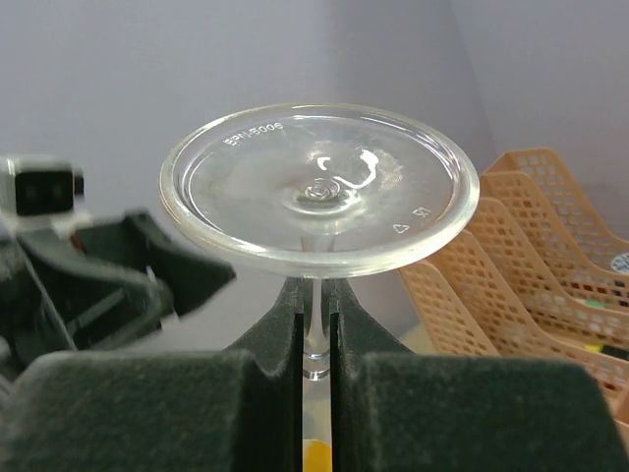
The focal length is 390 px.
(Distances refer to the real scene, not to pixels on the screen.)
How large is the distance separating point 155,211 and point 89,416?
67.5cm

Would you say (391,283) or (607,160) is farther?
(391,283)

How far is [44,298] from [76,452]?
0.880ft

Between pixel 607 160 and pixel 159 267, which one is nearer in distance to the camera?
pixel 159 267

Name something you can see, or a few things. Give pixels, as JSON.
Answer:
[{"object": "wine glass", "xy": [318, 188]}]

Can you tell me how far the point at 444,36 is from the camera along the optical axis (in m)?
0.749

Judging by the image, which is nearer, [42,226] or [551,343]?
[42,226]

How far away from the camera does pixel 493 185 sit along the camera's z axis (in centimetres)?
65.8

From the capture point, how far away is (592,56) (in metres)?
0.573

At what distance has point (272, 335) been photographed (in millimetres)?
87

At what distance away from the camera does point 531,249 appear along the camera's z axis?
57.8 centimetres

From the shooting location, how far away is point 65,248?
9.94 inches

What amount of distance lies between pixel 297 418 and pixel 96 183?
669mm

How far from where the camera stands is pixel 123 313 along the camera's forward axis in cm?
23.9

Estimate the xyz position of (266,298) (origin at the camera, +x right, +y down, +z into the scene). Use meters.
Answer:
(-0.104, 0.110, 0.742)

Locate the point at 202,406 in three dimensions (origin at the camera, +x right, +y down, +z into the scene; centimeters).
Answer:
(-1.0, 1.4, 3.2)

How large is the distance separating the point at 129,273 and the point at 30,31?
21.10 inches

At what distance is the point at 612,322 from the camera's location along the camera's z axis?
0.549m
